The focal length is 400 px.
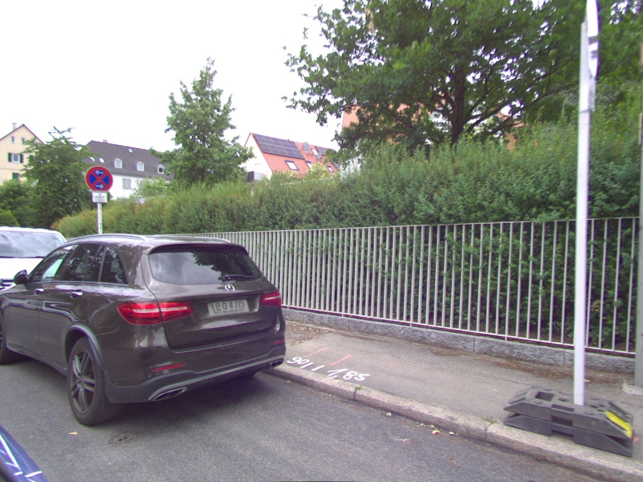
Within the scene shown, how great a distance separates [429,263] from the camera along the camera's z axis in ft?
20.1

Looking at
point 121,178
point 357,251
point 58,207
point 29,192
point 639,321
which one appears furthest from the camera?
point 121,178

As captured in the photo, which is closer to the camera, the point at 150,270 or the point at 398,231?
the point at 150,270

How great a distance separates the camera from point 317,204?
7218mm

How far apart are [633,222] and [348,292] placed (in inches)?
165

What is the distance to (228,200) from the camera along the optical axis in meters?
9.13

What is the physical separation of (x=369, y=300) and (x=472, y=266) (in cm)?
197

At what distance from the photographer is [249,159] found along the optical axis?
18.1 metres

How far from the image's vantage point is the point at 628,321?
4524 mm

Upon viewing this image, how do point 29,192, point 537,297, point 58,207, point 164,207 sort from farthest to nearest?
1. point 58,207
2. point 29,192
3. point 164,207
4. point 537,297

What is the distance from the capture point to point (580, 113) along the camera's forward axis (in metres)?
2.92

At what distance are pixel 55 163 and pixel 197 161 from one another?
101 ft

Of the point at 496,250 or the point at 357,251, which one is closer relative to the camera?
the point at 496,250

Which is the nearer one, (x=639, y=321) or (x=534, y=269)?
(x=639, y=321)

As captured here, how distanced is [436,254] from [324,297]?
240 centimetres

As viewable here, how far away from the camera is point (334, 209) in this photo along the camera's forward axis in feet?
23.2

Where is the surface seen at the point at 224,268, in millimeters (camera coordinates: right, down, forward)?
(-1120, 307, 4650)

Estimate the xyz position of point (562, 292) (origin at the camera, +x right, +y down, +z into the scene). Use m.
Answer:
(2.89, 0.59, 4.82)

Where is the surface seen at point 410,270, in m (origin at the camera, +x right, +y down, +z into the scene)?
(1.38, 0.44, 6.17)

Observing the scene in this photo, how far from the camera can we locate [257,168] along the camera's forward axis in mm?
44948

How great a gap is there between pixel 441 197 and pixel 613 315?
7.96 ft

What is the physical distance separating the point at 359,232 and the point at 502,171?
7.79 ft

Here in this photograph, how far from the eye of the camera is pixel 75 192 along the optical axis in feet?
130
